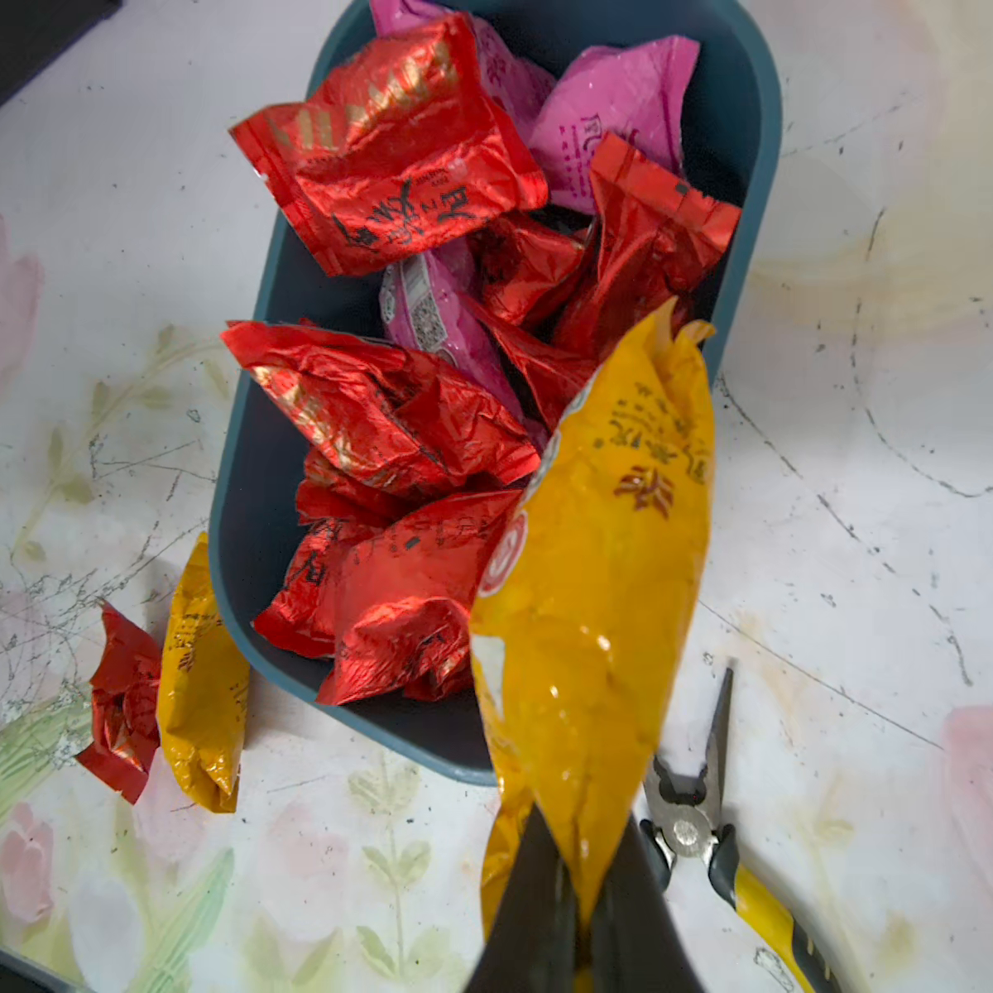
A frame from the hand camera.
[request] Work out how far the yellow-orange packet near (203, 694) is from the camera's viewpoint.
[A] 110 mm
[B] 527 mm
[C] 241 mm
[reply] [C]
[request] What's your best estimate of how long the red tea bag near (390, 163) is?
[A] 83 mm
[B] 39 mm
[reply] [A]
[request] How far does the camera sit from the red tea bag near (390, 163)?
[A] 180 mm
[B] 64 mm
[C] 107 mm
[D] 38 mm
[reply] [A]
